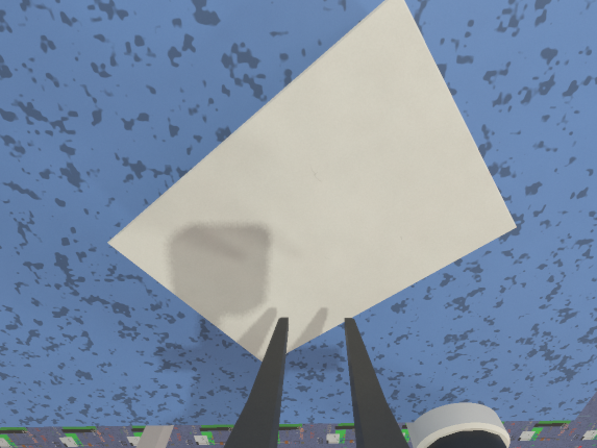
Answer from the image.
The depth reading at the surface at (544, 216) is 0.169 m.
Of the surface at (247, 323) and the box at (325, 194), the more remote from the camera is the surface at (247, 323).
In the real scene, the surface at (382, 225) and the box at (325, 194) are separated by 0.031 m, point to point.
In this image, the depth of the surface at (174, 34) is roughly 0.129 m.
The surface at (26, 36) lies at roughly 0.131 m from the camera.
